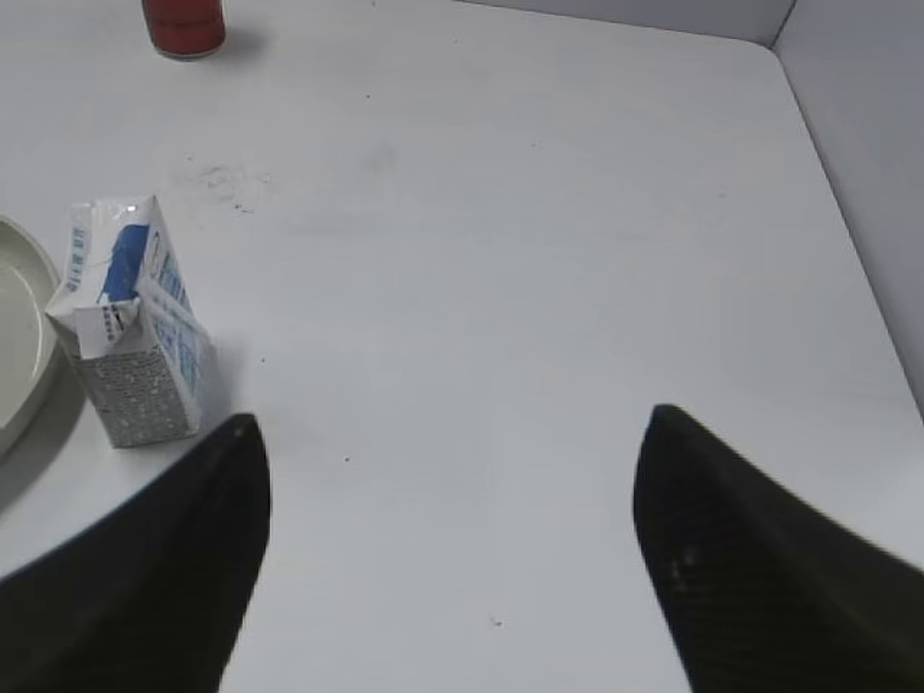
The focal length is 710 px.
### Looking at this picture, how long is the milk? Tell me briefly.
I make the milk about 0.119 m.

